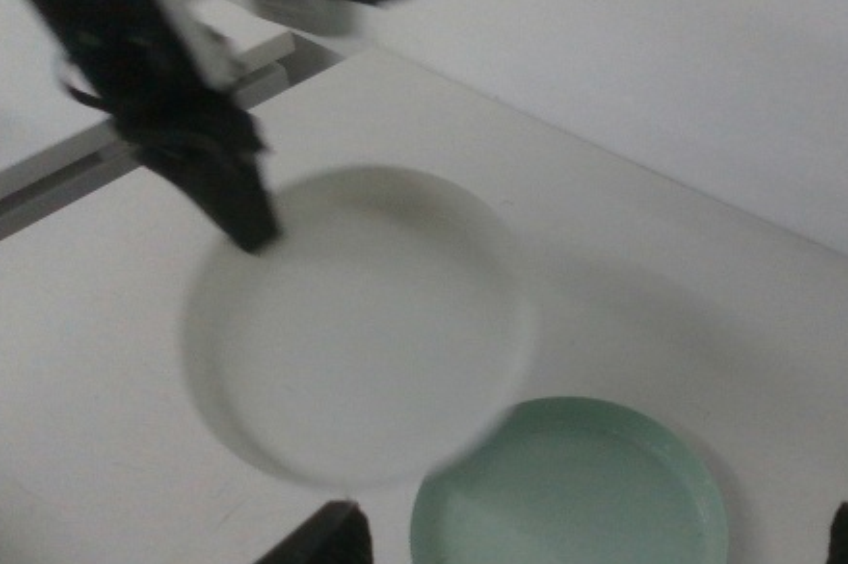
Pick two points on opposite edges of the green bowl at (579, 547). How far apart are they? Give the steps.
True span ≈ 18.0 cm
Opposite edges: (411, 535), (727, 535)
Span in pixels = 727 - 411 = 316 px
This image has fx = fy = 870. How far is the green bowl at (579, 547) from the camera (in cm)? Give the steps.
Depth = focal length · true span / span in pixels = 870 · 18.0 / 316 = 49.6 cm
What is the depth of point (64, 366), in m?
0.606
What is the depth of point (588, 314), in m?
0.635
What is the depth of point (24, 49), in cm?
92.2
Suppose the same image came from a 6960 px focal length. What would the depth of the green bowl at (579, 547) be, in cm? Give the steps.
Depth = focal length · true span / span in pixels = 6960 · 18.0 / 316 = 396.5 cm
